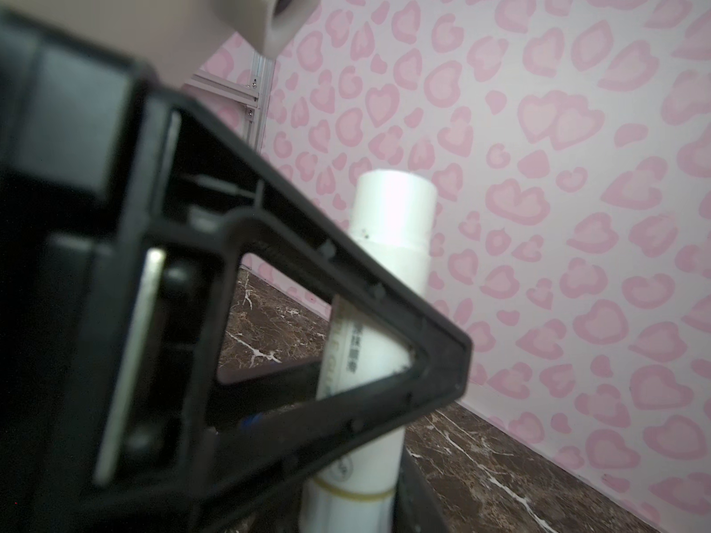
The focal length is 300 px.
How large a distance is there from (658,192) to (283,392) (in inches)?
23.93

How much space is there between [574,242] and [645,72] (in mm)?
240

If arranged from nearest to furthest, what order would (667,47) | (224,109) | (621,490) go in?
(667,47) < (621,490) < (224,109)

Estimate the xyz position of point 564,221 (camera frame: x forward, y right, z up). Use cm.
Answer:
(50.9, 34.7, 7.0)

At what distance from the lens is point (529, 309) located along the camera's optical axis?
0.549 metres

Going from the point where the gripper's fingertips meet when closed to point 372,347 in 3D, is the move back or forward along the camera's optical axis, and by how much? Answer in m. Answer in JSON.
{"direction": "back", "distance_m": 0.022}

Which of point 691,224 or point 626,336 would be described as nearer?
point 691,224

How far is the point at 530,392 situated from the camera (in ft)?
1.868

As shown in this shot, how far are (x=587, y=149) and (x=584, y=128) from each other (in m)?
0.031

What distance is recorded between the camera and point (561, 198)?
0.506 m

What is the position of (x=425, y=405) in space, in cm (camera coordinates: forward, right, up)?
(7.0, 1.6, -3.0)

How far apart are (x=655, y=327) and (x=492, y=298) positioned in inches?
9.07

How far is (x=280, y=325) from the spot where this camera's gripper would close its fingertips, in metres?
0.564

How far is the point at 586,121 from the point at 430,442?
53.7 cm

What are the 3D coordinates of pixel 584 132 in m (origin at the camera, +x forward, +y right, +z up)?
(0.481, 0.359, 0.197)

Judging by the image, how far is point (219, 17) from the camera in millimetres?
78

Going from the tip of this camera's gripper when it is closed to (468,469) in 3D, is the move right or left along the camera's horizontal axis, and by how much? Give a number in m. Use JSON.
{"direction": "right", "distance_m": 0.177}

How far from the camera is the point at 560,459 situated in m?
0.562

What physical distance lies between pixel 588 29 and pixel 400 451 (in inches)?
25.10

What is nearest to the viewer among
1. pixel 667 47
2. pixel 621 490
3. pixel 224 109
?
pixel 667 47

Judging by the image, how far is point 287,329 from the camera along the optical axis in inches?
24.73

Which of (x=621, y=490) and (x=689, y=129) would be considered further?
(x=621, y=490)

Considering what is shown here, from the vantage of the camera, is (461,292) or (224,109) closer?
(461,292)

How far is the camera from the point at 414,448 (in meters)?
0.468

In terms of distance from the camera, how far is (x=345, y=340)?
2.94 inches

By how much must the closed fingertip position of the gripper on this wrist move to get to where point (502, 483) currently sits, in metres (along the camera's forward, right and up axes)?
(0.371, 0.230, -0.262)

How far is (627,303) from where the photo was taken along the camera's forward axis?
48.8cm
